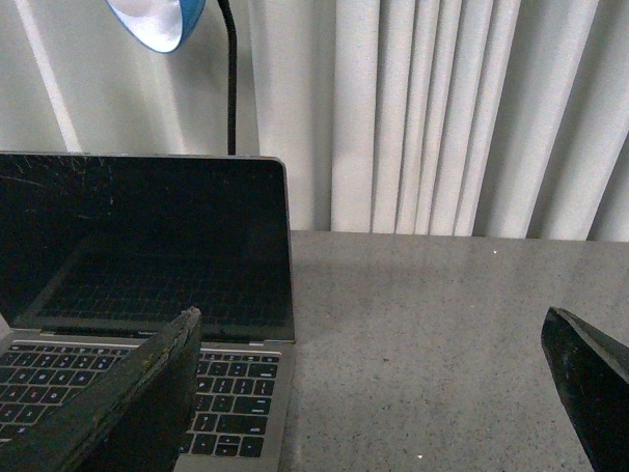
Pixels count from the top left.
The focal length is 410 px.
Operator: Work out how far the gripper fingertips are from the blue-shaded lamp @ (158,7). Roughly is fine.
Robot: ~37 centimeters
